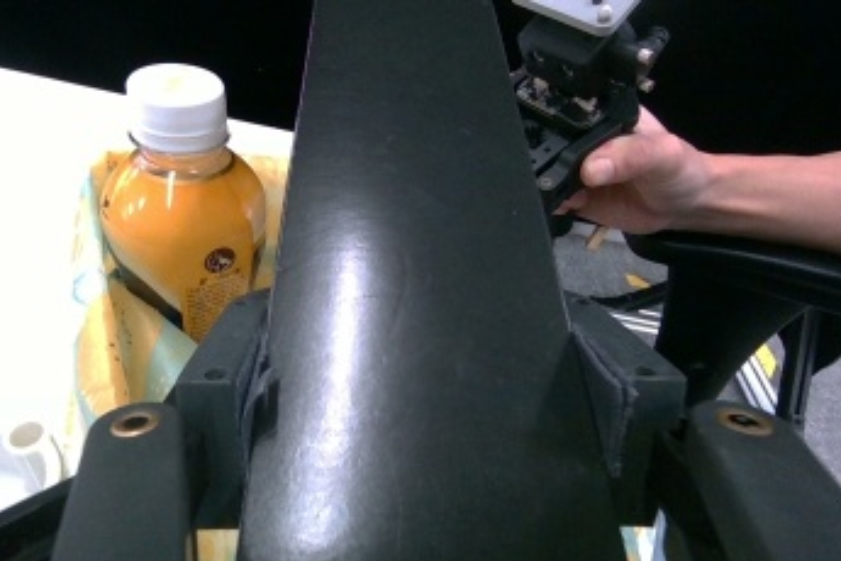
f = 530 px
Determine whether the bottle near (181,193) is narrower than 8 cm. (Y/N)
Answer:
Y.
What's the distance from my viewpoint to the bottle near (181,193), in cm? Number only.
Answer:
17.7
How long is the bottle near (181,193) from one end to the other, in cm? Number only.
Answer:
8.4
